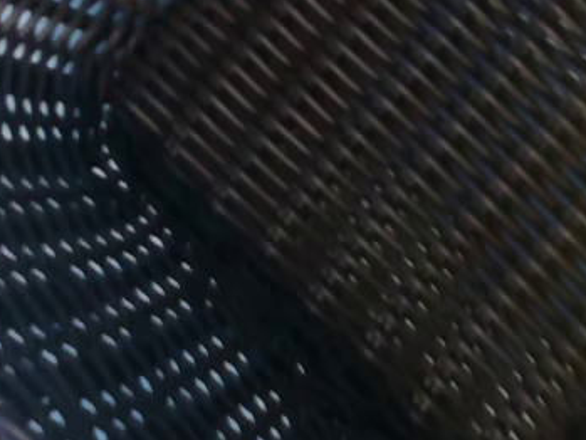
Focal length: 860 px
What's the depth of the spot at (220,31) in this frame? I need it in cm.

29.2 cm

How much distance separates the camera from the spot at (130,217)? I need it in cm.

28.4 cm

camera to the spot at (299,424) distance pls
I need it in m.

0.252 m

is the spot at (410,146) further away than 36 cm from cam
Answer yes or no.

no

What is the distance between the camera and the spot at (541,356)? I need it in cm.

24.9 cm

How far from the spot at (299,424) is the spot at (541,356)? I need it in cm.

7.3 cm

